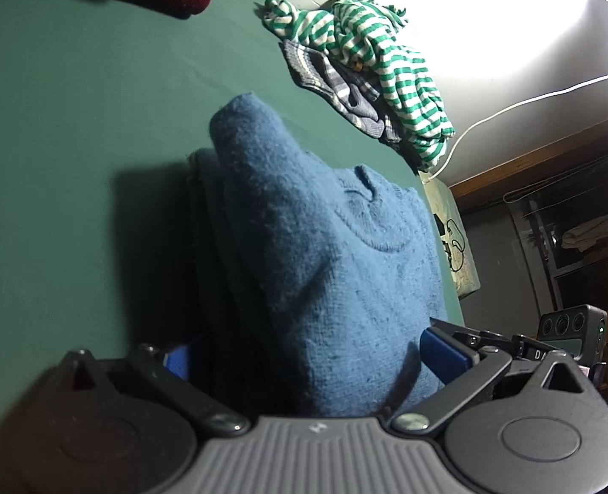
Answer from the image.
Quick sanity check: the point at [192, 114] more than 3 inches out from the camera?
Yes.
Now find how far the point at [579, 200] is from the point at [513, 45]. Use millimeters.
Roughly 1970 millimeters.
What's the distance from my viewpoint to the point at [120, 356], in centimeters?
Roughly 11.8 centimeters.
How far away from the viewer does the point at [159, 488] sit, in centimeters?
Roughly 3.9 centimeters.
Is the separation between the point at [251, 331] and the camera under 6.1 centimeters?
No.
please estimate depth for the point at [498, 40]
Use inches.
Roughly 20.0 inches.
